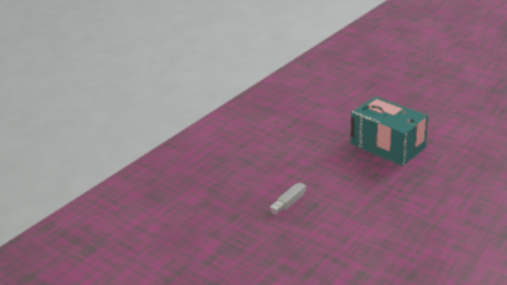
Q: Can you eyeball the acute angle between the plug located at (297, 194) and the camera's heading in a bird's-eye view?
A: 42°
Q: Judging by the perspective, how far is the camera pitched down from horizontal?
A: 33°
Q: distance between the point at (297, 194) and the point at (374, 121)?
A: 12 cm
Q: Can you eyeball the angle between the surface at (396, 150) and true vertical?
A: 0°
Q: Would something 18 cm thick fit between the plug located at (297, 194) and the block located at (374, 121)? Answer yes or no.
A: No
